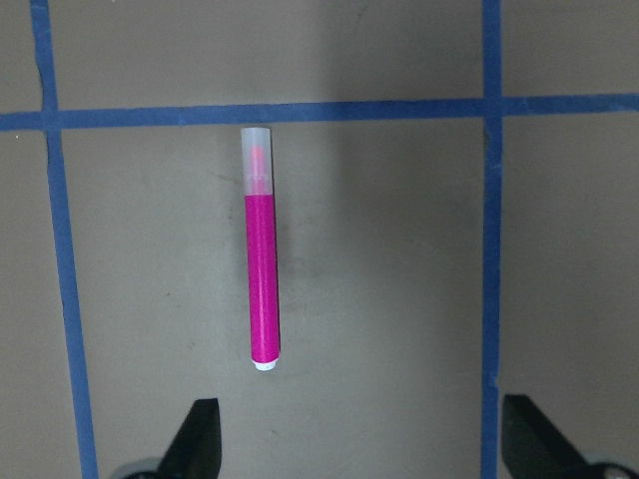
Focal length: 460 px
Taking depth into account, the spot at (282, 341) and the spot at (409, 49) are 17.7 centimeters apart.
The spot at (274, 284) lies at roughly 25.7 centimeters from the camera.
The estimated depth of the spot at (409, 49) from the camera is 24.7 centimeters.
The z-distance from the camera to the spot at (114, 403) is 27.3 centimeters.
The spot at (578, 319) lies at roughly 26.9 centimeters from the camera.
